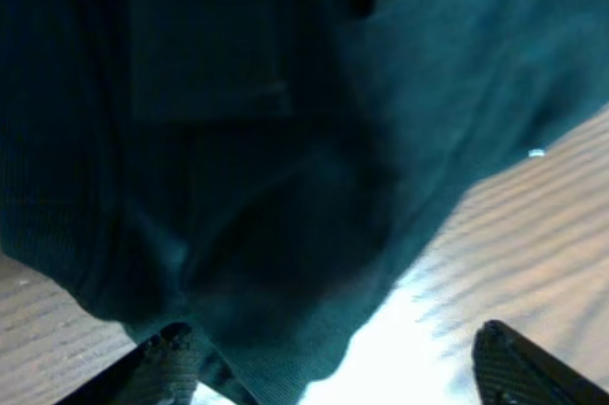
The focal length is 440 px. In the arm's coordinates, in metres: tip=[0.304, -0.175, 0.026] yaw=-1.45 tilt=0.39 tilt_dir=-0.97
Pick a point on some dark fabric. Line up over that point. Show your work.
Dark fabric: at (247, 142)
Spot straight below the gripper: (301, 290)
Error right in the picture ≈ -0.011 m
Error up in the picture ≈ 0.040 m
Picture right, in the arm's axes = (cos(yaw), sin(yaw)) = (cos(-1.45), sin(-1.45)) = (0.121, -0.993)
Picture up, in the arm's axes = (-sin(yaw), cos(yaw)) = (0.993, 0.121)
Move = error right × picture right + error up × picture up = -0.011 × (0.121, -0.993) + 0.040 × (0.993, 0.121) = (0.038, 0.016) m
New position = tip + move = (0.304, -0.175) + (0.038, 0.016) = (0.342, -0.159) m
Length of the move = √(0.038² + 0.016²) = 0.041 m
Lined up already (within 0.02 m)? 0.041 ≥ 0.02, so no
